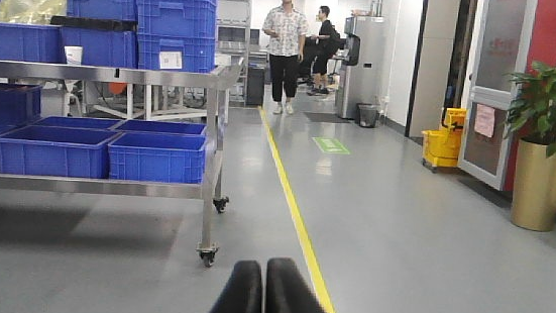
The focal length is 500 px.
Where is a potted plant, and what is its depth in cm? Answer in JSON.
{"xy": [550, 109], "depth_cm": 283.3}
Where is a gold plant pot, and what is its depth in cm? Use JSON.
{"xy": [541, 175], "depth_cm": 295.5}
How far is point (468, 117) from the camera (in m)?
3.888
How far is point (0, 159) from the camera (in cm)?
206.3
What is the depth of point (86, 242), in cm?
239.7
